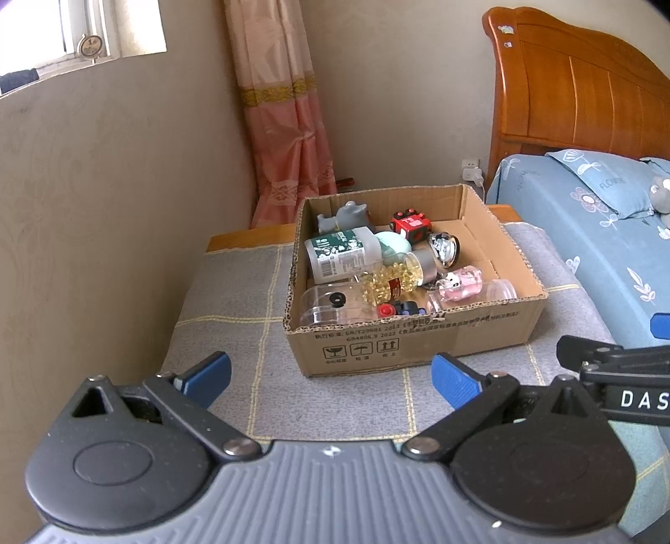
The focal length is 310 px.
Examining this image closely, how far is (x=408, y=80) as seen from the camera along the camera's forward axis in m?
1.005

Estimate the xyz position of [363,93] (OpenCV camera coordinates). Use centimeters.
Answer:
(11.6, -72.1, 104.4)

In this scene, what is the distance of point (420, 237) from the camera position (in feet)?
1.374

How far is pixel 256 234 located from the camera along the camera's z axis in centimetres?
50.9

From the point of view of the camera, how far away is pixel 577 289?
347 millimetres

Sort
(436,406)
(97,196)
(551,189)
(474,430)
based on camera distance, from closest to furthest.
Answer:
(474,430), (436,406), (97,196), (551,189)

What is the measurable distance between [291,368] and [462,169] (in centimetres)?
126.4

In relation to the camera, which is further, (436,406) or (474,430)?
(436,406)

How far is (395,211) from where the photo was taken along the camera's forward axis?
457 mm

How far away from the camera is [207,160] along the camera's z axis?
0.633m

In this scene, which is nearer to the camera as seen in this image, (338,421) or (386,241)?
(338,421)

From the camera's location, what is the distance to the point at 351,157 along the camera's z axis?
122.6cm

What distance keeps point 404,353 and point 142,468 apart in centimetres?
26.2

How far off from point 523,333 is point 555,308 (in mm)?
104

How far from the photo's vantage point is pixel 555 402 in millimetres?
68

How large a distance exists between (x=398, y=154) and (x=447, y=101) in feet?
1.042

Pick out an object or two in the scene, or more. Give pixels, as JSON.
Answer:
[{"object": "daylit window", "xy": [79, 29]}]

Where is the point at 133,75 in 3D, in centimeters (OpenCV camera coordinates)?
(-30.8, -31.7, 32.9)
